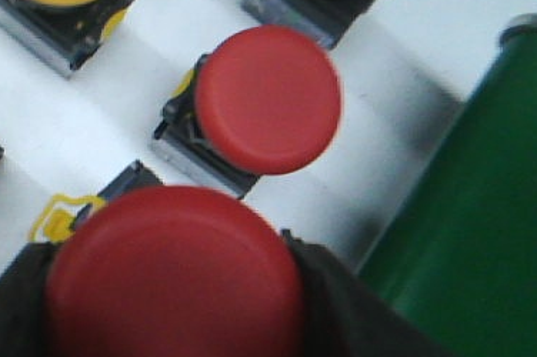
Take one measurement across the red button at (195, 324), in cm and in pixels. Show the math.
True span ~ 3.9 cm
Edge pixels: (47, 324), (303, 324)
Apparent span = 303 - 47 = 256 px
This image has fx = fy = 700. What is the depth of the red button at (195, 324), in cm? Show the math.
Depth = focal length * true span / apparent span = 700 * 3.9 / 256 = 10.7 cm
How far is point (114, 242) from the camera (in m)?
0.105
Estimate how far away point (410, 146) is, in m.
0.258
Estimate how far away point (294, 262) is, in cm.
11.4
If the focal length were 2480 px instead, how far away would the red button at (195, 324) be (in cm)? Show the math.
Depth = focal length * true span / apparent span = 2480 * 3.9 / 256 = 37.8 cm
